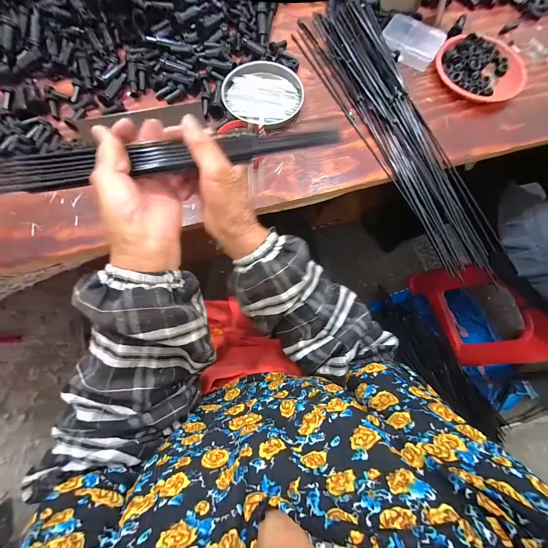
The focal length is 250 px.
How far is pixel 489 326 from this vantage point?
1122 millimetres

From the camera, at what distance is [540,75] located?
1.661ft

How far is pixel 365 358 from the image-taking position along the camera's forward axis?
280 mm

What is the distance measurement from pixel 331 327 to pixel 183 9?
0.585 m

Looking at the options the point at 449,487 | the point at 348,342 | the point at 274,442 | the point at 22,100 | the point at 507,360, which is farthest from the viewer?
the point at 507,360

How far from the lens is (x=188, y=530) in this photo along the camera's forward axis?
0.493 ft

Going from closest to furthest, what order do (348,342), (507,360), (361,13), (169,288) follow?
(169,288), (348,342), (361,13), (507,360)

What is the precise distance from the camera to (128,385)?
0.722 ft

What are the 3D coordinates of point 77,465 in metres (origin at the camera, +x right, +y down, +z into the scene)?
(-0.150, 0.146, 0.191)

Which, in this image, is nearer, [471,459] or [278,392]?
[471,459]

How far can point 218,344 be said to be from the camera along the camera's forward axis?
448mm

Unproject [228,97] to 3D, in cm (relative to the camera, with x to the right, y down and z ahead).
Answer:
(-7.7, -30.0, 42.6)

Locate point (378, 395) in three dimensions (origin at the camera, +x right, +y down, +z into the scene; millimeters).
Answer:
(96, 110, 229)

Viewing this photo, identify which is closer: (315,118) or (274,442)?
(274,442)

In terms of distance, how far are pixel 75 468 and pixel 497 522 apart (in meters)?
0.273

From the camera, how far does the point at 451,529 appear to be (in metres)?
0.129

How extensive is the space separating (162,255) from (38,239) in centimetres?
28.5

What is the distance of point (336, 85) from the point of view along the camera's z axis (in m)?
0.451

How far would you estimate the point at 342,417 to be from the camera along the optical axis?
0.653 feet

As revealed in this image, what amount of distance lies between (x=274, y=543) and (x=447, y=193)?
0.468 m

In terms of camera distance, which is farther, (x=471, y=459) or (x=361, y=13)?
(x=361, y=13)

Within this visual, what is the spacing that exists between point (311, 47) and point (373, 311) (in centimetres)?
87.6

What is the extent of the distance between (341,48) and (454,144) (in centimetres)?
26.8
